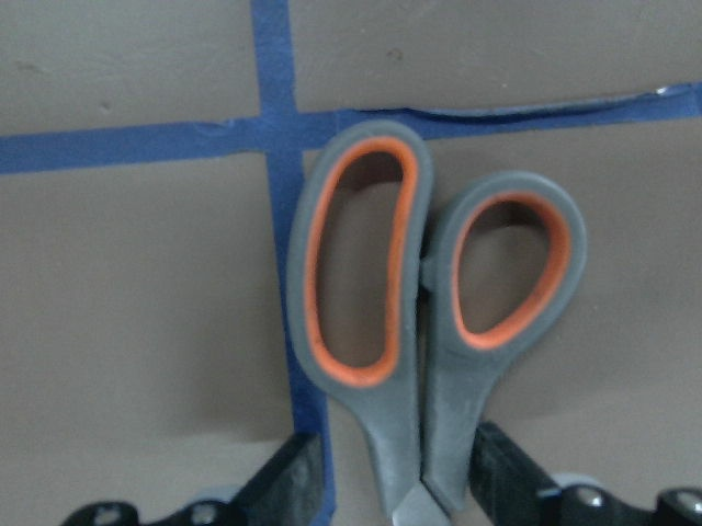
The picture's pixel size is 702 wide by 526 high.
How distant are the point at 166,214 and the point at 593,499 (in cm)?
12.4

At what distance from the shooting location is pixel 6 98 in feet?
0.439

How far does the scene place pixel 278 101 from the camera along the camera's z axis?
0.139 meters

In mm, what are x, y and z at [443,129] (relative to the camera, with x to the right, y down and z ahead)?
(25, -38, 142)

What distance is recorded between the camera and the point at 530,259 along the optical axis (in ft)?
0.478

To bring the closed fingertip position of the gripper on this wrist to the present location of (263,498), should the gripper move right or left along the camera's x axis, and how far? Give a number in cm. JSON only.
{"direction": "left", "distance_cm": 3.2}

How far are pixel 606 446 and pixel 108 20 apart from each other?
0.605 ft

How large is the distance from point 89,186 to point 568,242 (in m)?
0.129

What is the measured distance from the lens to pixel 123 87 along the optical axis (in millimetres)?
136

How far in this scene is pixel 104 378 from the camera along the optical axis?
14.0cm

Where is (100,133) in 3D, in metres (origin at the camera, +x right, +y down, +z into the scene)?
(-0.067, -0.035, 0.136)

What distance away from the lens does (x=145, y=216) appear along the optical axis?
5.43 inches

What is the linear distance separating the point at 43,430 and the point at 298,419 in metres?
0.070

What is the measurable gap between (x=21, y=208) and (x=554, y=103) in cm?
14.9

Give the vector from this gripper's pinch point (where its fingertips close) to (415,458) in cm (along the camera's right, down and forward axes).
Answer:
(0.4, -0.7, -2.6)

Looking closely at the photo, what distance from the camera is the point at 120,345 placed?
0.140 meters

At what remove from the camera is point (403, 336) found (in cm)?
13.0

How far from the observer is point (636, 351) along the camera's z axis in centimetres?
14.9

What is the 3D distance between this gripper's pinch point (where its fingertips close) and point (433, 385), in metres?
0.039

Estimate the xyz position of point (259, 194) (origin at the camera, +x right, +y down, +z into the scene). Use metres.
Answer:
(-0.026, -0.019, 0.140)

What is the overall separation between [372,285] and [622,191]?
7.7 centimetres
